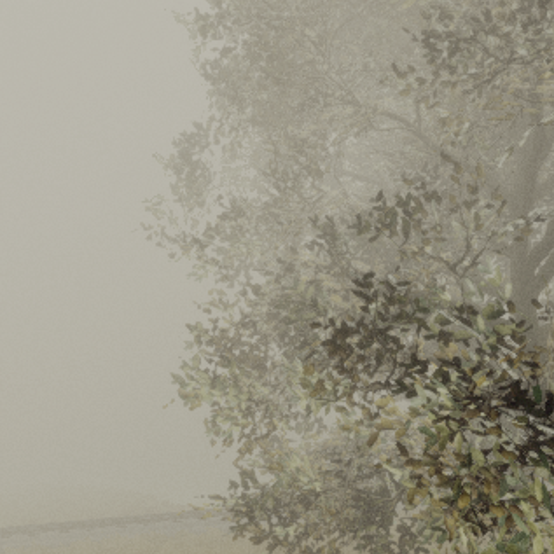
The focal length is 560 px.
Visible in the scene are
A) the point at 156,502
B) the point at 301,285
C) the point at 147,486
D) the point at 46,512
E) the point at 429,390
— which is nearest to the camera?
the point at 429,390

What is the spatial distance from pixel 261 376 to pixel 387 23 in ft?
24.5

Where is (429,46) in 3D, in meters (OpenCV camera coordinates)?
(1.82, -2.91, 7.20)

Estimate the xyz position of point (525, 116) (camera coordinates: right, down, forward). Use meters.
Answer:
(4.30, -2.94, 10.73)

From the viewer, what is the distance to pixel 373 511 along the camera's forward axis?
35.4ft

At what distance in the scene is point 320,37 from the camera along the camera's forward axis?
11.0m

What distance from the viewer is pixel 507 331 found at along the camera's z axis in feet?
19.3

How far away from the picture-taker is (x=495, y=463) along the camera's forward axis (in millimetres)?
5512

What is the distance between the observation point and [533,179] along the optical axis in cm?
976

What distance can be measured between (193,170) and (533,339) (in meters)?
7.89

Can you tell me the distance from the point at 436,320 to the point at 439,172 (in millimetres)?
6292

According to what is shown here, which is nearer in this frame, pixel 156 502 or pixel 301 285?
pixel 301 285

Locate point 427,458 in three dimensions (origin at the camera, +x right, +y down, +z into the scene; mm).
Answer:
(1374, 1722, 5888)

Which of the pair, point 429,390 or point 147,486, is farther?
point 147,486

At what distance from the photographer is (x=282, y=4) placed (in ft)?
33.1

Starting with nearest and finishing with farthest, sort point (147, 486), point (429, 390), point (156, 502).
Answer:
point (429, 390)
point (156, 502)
point (147, 486)

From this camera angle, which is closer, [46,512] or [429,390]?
[429,390]

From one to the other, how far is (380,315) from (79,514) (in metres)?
32.1

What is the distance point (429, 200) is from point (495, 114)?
433 centimetres

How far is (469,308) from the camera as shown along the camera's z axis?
621cm

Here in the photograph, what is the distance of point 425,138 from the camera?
11.1 m
